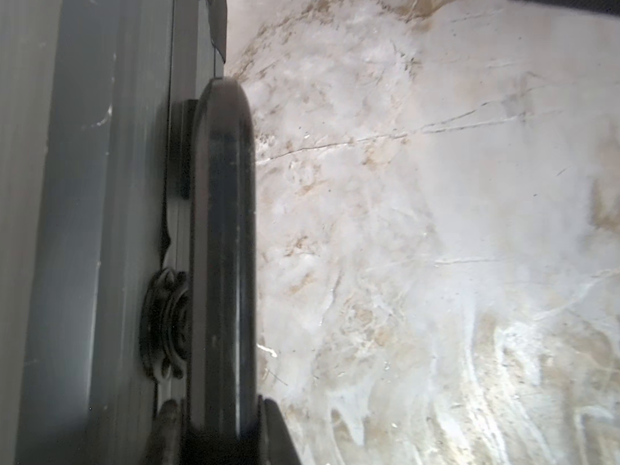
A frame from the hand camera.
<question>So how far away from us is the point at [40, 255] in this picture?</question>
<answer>76 millimetres</answer>
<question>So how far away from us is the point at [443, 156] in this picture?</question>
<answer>239 millimetres</answer>
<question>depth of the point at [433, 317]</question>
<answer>229 millimetres</answer>
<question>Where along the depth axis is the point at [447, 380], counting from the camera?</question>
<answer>226 millimetres</answer>
